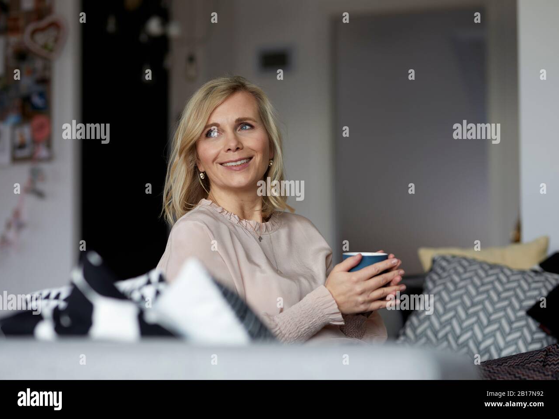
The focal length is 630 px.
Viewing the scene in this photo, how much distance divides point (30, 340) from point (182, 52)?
5.15 meters

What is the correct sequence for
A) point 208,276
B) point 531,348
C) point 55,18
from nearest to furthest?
point 208,276 < point 531,348 < point 55,18

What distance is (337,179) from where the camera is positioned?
5761 mm

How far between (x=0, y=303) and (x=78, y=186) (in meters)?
0.88

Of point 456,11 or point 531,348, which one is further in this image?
point 456,11

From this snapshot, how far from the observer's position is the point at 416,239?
6170mm

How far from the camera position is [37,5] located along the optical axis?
13.3ft

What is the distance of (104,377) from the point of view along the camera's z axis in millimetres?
651

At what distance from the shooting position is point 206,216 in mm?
1395

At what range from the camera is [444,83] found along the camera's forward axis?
6040 millimetres

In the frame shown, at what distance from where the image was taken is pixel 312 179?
564 cm

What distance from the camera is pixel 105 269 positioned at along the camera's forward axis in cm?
82

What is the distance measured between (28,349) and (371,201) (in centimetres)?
552

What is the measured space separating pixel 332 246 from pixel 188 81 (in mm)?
1949

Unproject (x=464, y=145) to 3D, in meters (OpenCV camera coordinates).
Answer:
(1.77, -0.62, 6.02)

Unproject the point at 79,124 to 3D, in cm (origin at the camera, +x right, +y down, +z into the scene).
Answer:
(-129, -55, 407)

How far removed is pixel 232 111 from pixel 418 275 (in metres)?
1.32

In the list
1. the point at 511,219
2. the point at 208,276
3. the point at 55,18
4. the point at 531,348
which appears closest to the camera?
the point at 208,276

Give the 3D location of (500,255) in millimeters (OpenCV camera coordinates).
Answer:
(889, 186, 2532)

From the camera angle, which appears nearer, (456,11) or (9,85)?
(9,85)

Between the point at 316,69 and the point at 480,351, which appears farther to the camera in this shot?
the point at 316,69

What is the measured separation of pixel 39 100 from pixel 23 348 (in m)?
3.69

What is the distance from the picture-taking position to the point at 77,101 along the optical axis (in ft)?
13.3
